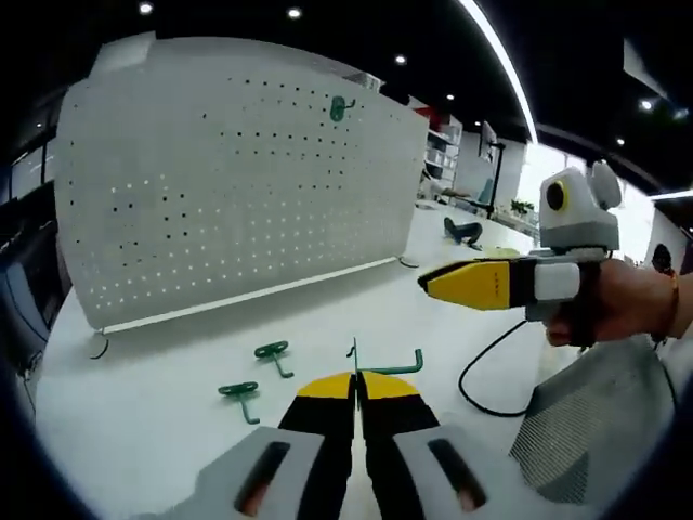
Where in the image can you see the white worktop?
(162,379)

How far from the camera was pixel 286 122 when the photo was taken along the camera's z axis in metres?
0.273

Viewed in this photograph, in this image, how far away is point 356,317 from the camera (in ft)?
1.165

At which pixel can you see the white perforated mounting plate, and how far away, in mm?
(217, 173), 246 mm

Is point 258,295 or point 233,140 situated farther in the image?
point 258,295

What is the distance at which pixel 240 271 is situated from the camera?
12.95 inches

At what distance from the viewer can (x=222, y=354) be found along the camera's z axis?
0.240 m

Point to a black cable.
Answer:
(461, 377)

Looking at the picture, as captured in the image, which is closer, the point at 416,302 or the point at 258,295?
the point at 258,295

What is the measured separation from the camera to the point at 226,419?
0.165 meters

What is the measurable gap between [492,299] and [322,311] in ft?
0.931

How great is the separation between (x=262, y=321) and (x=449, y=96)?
16.219 ft

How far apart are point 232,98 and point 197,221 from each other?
173 mm

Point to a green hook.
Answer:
(394,371)

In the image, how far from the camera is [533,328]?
360mm

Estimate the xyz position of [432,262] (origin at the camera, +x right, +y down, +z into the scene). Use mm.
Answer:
(220, -8, 605)

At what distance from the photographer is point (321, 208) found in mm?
380

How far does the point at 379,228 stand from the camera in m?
0.500

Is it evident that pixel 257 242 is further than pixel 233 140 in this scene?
Yes

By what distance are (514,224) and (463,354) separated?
325.1cm

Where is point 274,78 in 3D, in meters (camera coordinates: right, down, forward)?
(-0.108, -0.259, 0.225)
